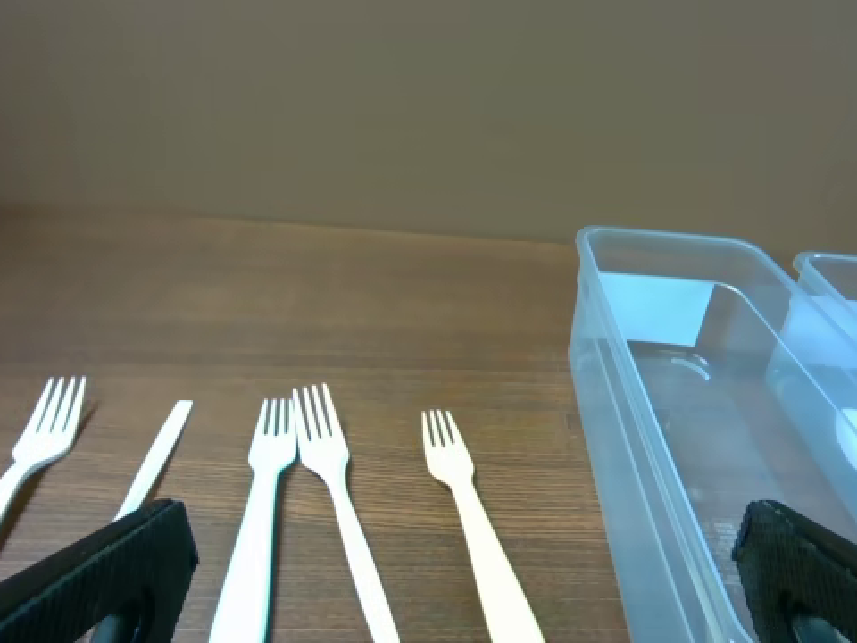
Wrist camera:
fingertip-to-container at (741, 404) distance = 373mm
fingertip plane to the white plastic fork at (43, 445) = 189mm
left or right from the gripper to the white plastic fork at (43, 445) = left
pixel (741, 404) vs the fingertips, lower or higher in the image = higher
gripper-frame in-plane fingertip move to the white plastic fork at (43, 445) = 240mm left and 132mm down
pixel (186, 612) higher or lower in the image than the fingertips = lower
